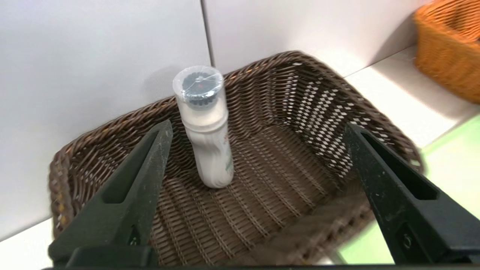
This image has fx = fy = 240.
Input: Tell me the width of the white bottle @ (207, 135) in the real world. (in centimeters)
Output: Around 3.7 cm.
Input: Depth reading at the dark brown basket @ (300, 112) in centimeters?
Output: Around 32.2 cm.
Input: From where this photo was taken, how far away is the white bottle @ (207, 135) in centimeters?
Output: Around 21.2 cm.
